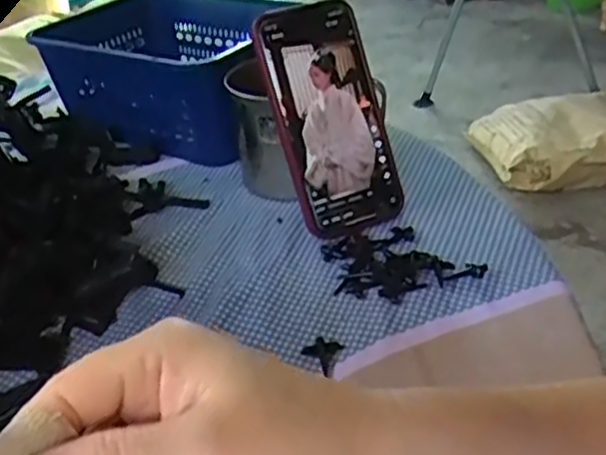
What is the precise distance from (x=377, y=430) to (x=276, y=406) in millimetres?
36

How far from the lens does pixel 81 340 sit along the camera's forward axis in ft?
1.493

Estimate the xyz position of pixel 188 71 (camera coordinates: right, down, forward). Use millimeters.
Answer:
(-92, -125, 588)

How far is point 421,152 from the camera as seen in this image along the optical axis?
2.021 ft

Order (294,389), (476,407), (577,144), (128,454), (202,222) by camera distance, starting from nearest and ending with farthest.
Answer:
(128,454) → (294,389) → (476,407) → (202,222) → (577,144)

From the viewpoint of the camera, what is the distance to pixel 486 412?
0.251 metres

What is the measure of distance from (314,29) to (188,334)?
344 mm

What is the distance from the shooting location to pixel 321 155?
52.1 cm

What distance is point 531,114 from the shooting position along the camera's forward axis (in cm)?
224.3

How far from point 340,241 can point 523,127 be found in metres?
1.821

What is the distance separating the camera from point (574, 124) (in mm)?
2090

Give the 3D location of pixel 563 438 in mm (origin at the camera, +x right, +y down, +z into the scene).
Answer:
(93, 76, 260)

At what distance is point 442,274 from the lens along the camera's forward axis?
46.5 cm

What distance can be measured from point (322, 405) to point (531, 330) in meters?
0.239

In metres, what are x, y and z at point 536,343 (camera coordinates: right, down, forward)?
(0.136, 0.068, 0.422)

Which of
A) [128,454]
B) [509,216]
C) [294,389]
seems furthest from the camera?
[509,216]

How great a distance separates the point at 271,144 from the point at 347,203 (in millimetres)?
76

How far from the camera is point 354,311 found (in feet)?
1.473

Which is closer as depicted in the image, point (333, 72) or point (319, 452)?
point (319, 452)

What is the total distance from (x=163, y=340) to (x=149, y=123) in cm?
46.0

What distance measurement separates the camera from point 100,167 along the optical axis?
65.0 centimetres

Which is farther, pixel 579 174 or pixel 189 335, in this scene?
pixel 579 174

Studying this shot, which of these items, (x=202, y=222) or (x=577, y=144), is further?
(x=577, y=144)
